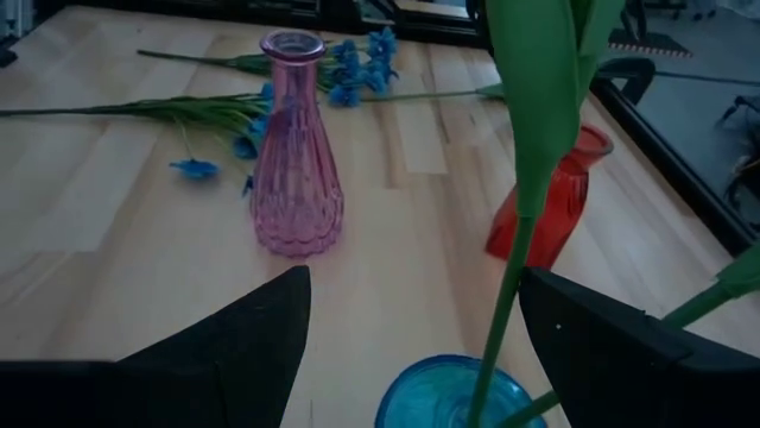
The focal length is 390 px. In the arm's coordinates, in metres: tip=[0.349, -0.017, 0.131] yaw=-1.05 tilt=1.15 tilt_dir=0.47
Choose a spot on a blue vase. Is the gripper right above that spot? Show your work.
Blue vase: at (429, 396)
Going straight down, the gripper lands at: (391, 376)
Gap right in the image ≈ 0.015 m
Gap up in the image ≈ -0.008 m
Image right, in the arm's axes = (cos(yaw), sin(yaw)) = (cos(-1.05), sin(-1.05)) = (0.498, -0.867)
Image up, in the arm's axes = (-sin(yaw), cos(yaw)) = (0.867, 0.498)
Move = gap right × image right + gap up × image up = 0.015 × (0.498, -0.867) + (-0.008) × (0.867, 0.498) = (0.001, -0.017) m
Goal = tip + move = (0.349, -0.017) + (0.001, -0.017) = (0.350, -0.034) m
Length of the move = √(0.001² + (-0.017)²) = 0.017 m
Lined up (within 0.02 m)? 0.017 < 0.02, so yes
